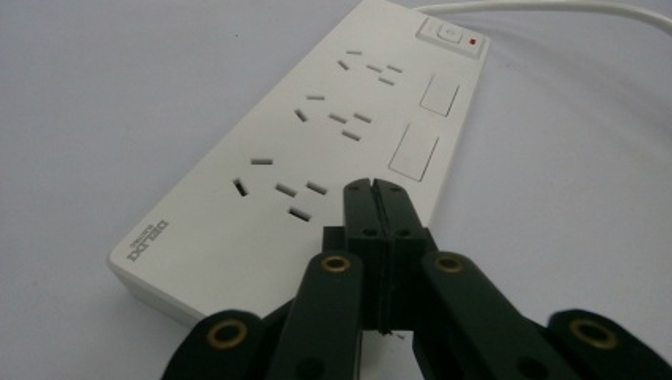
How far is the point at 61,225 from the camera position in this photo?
0.427 ft

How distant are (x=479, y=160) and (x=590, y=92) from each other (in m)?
0.125

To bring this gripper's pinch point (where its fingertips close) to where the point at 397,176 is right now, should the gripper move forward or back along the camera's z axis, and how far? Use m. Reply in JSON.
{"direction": "forward", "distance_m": 0.021}

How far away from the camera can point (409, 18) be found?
21.3 centimetres

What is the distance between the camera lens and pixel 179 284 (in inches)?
3.91

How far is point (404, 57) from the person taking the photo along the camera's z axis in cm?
18.5

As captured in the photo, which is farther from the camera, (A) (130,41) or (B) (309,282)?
(A) (130,41)

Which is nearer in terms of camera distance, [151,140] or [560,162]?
[151,140]

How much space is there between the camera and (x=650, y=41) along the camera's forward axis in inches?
11.62

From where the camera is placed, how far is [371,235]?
0.266 ft

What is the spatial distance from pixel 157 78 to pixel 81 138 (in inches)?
2.04

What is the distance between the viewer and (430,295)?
0.068 meters

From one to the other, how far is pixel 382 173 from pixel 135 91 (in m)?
0.138

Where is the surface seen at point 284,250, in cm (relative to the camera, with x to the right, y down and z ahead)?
(-1.7, 1.9, 11.0)

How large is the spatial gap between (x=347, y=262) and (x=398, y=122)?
0.096 metres

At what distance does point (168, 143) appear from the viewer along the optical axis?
16.0cm

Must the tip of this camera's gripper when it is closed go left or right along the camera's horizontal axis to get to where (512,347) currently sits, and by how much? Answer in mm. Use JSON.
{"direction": "right", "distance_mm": 17}

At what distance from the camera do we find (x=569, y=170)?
0.186 m

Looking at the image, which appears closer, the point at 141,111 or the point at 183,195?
the point at 183,195

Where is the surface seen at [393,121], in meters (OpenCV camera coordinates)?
(0.026, -0.031, 0.153)

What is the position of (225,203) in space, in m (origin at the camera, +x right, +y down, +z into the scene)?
(-0.038, 0.005, 0.117)

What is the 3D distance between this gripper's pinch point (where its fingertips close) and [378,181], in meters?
0.013

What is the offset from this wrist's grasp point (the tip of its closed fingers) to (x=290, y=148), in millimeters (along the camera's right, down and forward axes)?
(-28, -24, 23)

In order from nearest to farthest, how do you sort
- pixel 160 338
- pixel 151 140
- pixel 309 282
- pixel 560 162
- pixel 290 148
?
pixel 309 282 → pixel 160 338 → pixel 290 148 → pixel 151 140 → pixel 560 162

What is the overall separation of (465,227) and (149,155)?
5.74 inches

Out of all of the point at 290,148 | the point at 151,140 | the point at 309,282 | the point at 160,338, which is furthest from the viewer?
the point at 151,140

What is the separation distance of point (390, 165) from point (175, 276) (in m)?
0.086
